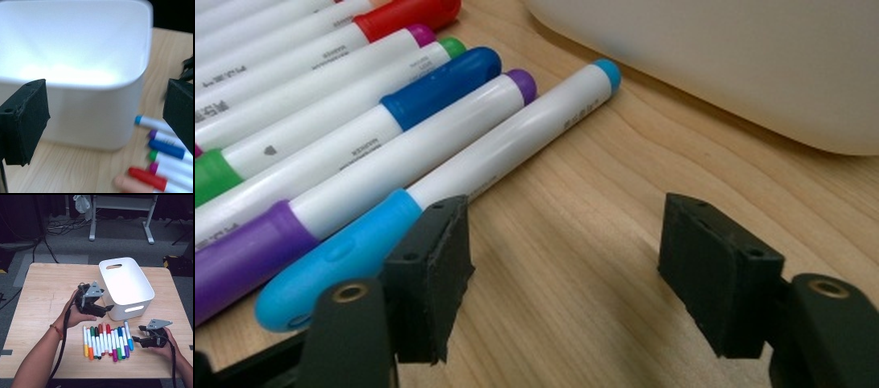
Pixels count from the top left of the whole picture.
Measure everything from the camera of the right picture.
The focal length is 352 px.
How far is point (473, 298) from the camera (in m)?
0.101
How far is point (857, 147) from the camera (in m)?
0.115
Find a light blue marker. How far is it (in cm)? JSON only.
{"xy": [502, 152], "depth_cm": 11.1}
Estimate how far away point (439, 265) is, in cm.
6.4
